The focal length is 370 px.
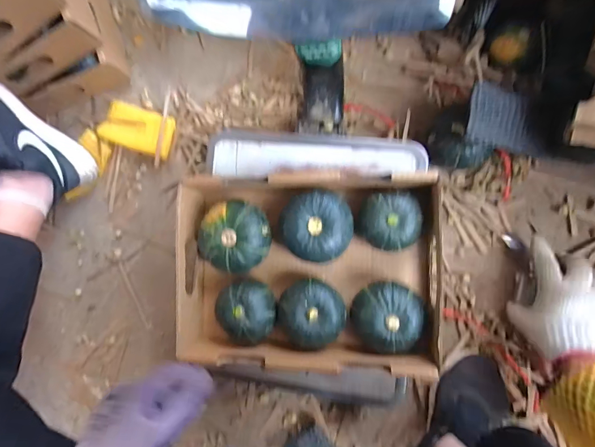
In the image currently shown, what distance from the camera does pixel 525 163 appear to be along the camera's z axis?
1.688 ft

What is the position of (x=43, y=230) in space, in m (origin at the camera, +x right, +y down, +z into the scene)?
(-0.440, 0.012, 0.643)

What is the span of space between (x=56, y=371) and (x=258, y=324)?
454 mm

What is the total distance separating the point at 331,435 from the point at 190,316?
29.2cm

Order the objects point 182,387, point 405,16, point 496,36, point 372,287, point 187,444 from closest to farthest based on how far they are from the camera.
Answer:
point 405,16
point 182,387
point 372,287
point 496,36
point 187,444

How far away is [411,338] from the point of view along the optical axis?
0.412 metres

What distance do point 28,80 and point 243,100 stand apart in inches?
12.79

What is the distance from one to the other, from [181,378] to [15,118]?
45.6cm

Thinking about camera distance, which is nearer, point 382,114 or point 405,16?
point 405,16

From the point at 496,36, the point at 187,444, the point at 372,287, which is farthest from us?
the point at 187,444

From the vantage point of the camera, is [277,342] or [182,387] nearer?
[182,387]

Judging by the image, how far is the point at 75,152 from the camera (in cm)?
58.6

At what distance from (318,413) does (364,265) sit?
25.9 centimetres

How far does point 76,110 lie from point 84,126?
31 mm

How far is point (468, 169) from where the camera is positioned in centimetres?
53.2

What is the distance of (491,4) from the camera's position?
455mm

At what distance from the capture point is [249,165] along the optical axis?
502 millimetres

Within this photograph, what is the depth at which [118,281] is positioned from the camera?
632 mm

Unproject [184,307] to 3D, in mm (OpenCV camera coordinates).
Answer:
(-137, 101, 448)

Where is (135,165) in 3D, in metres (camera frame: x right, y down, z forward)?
(-0.274, -0.098, 0.624)

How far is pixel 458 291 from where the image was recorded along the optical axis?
0.530 m

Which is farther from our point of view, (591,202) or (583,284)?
(591,202)

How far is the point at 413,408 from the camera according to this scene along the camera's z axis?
54.0cm
